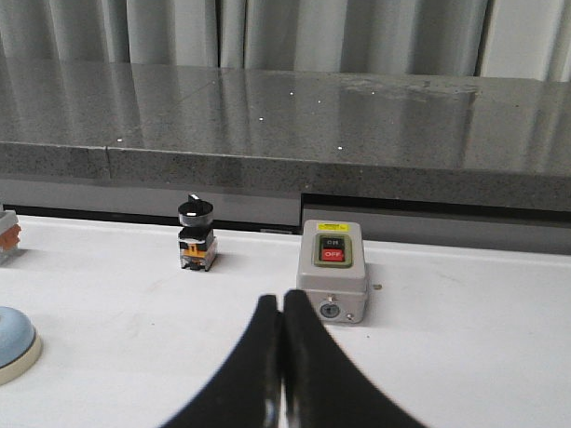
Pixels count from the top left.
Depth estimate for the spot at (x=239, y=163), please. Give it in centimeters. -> 50.6 cm.
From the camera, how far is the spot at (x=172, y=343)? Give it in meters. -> 0.377 m.
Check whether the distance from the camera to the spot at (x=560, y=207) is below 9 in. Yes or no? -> No.
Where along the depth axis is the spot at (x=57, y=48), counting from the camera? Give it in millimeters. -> 1152 mm.
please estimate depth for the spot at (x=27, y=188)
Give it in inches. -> 22.1 in.
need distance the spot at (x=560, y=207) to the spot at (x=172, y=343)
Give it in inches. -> 16.0 in.
